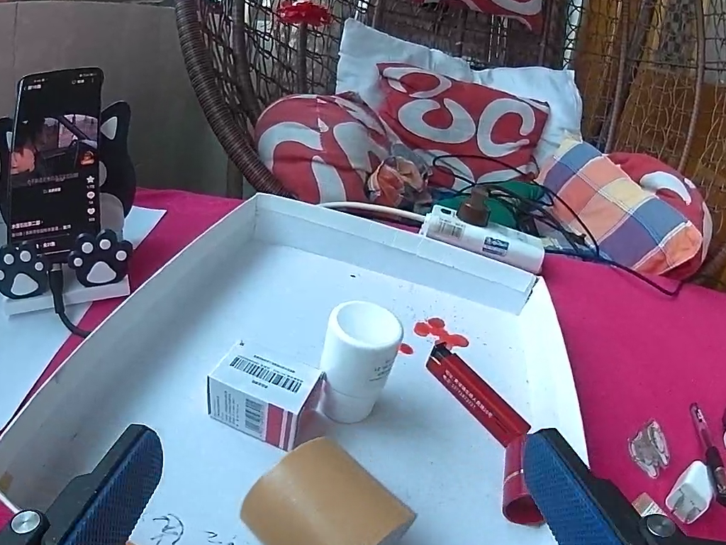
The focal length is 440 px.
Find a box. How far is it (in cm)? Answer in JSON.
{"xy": [254, 392], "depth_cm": 19.3}
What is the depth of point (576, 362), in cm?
30.9
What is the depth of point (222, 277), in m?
0.311
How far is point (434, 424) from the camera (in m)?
0.237
